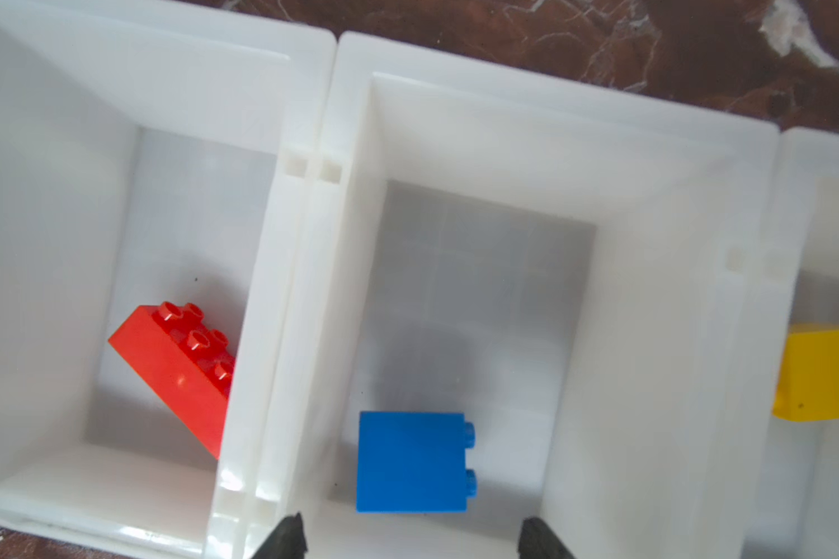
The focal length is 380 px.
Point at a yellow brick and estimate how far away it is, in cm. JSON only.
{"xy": [836, 372], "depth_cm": 14.4}
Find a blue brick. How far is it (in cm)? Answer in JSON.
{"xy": [410, 463], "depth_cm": 14.6}
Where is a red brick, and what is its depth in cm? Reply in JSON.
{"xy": [178, 369], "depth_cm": 15.0}
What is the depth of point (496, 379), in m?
0.178
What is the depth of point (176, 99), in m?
0.140
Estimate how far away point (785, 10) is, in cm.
17.7
